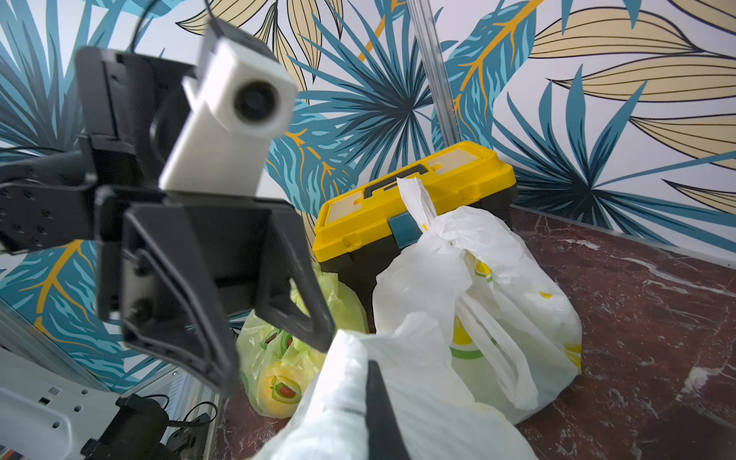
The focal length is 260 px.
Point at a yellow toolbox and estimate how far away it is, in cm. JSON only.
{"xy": [366, 227], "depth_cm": 44.3}
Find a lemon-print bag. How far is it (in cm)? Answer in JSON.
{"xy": [469, 275], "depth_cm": 26.2}
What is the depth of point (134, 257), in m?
0.109
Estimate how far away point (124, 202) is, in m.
0.121
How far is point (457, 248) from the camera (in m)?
0.271
